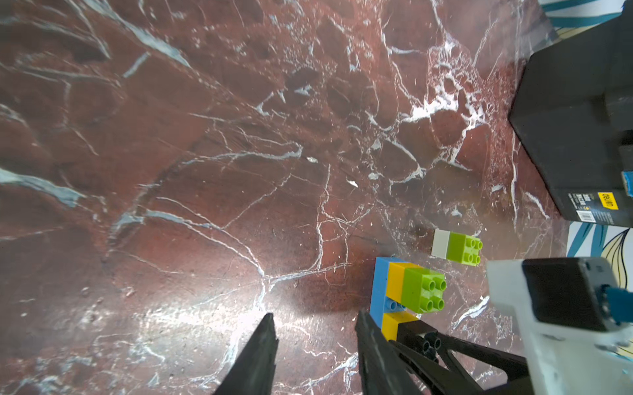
Is the yellow brick @ (395, 279) beyond where the jaws end up after a 5cm advance along their pointing direction? Write 1 for yes and 0 for no.
1
Could you work out how far sideways the hand has to go to line up with the long light-blue brick @ (379, 294)? Use cm. Count right as positive.
7
Approach-axis distance from fingertips to the long light-blue brick @ (379, 294), please. Use cm.
10
Tell me the sideways offset of the yellow brick @ (395, 279) relative to the end effector. Use cm. Count right as positive.
8
